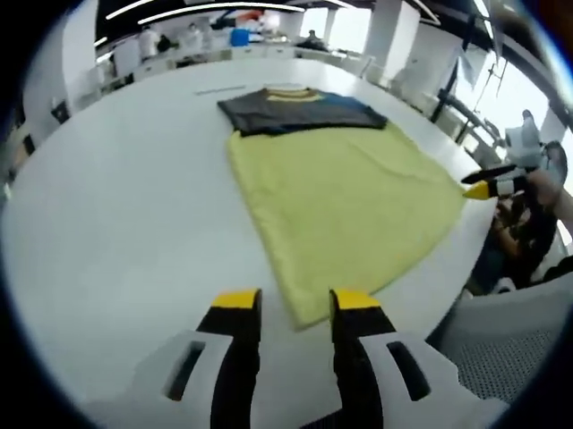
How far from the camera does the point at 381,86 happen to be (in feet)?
8.86

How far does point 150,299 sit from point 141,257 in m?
0.04

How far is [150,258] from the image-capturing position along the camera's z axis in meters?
0.12

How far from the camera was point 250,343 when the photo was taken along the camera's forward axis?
61 millimetres

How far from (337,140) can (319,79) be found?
0.43 meters

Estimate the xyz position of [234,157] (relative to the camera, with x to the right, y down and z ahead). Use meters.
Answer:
(-0.068, -0.061, 0.206)

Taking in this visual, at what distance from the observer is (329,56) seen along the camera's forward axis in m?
2.15

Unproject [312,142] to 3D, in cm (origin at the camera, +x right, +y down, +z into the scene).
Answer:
(2.7, -9.3, 24.9)

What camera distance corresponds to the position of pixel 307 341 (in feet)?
0.35

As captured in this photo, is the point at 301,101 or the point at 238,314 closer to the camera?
the point at 238,314

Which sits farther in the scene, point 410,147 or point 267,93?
point 267,93

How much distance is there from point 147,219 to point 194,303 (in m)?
0.10

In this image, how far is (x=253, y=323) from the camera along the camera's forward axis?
2.88 inches

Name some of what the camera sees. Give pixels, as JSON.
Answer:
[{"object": "white round table", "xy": [115, 223]}]

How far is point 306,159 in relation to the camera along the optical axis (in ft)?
0.73

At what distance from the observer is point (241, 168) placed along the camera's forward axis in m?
0.20

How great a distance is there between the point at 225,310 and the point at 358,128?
13.20 inches
